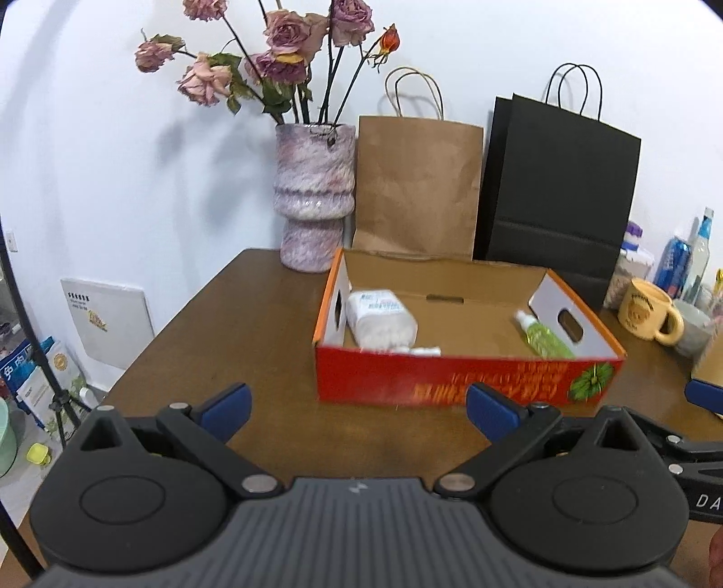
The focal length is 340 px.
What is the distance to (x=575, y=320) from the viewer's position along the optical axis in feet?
1.262

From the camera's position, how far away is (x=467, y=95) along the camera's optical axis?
48.2 centimetres

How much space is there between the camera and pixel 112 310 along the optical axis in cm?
81.0

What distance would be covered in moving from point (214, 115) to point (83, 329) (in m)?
0.883

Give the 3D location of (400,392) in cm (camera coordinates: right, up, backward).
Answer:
(3.7, -8.3, -30.0)

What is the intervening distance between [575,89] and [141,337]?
4.028 ft

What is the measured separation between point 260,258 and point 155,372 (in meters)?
0.328

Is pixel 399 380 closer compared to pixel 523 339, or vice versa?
pixel 399 380

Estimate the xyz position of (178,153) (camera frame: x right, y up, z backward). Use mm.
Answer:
(-384, 313, -589)

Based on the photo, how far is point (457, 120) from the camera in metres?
0.507

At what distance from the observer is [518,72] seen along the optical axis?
44.2 cm

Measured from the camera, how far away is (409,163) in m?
0.504

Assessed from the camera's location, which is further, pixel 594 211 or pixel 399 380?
pixel 594 211

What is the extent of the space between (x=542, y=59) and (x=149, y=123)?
0.799 metres

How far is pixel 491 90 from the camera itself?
1.541 ft

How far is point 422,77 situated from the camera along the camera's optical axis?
0.478m

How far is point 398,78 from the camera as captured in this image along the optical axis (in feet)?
1.587

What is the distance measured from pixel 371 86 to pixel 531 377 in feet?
1.674

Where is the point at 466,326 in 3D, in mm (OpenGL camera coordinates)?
(147, -34, -448)

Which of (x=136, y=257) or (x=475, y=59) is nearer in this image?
(x=475, y=59)

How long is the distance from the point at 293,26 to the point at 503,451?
430 millimetres

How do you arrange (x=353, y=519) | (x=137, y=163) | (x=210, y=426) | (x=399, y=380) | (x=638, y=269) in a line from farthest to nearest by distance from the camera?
(x=137, y=163)
(x=638, y=269)
(x=399, y=380)
(x=210, y=426)
(x=353, y=519)

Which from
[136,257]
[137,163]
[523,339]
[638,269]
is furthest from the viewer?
[136,257]
